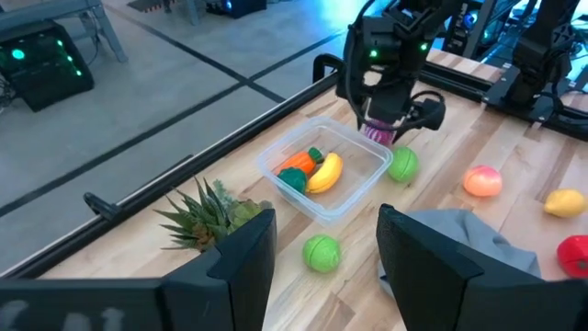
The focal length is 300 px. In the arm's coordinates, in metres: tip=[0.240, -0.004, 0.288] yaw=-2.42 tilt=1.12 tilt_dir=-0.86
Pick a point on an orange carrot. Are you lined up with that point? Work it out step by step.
Orange carrot: pixel (298, 161)
Spot straight below the gripper: below the image
Gap right in the image ≈ -0.001 m
Gap up in the image ≈ 0.300 m
Image right, in the arm's axes = (cos(yaw), sin(yaw)) = (cos(-2.42), sin(-2.42)) = (-0.751, -0.661)
Image up, in the arm's axes = (-sin(yaw), cos(yaw)) = (0.661, -0.751)
Move = gap right * image right + gap up * image up = -0.001 * (-0.751, -0.661) + 0.300 * (0.661, -0.751) = (0.199, -0.225) m
New position = tip + move = (0.240, -0.004) + (0.199, -0.225) = (0.439, -0.229) m
Distance to move = sqrt(0.199^2 + (-0.225)^2) = 0.300 m
Lined up (within 0.02 m)? 0.300 >= 0.02, so no
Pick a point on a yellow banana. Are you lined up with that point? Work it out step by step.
Yellow banana: pixel (323, 173)
Spot straight below the gripper: below the image
Gap right in the image ≈ 0.041 m
Gap up in the image ≈ 0.277 m
Image right, in the arm's axes = (cos(yaw), sin(yaw)) = (cos(-2.42), sin(-2.42)) = (-0.751, -0.661)
Image up, in the arm's axes = (-sin(yaw), cos(yaw)) = (0.661, -0.751)
Move = gap right * image right + gap up * image up = 0.041 * (-0.751, -0.661) + 0.277 * (0.661, -0.751) = (0.152, -0.235) m
New position = tip + move = (0.240, -0.004) + (0.152, -0.235) = (0.392, -0.239) m
Distance to move = sqrt(0.152^2 + (-0.235)^2) = 0.280 m
Lined up (within 0.02 m)? 0.280 >= 0.02, so no
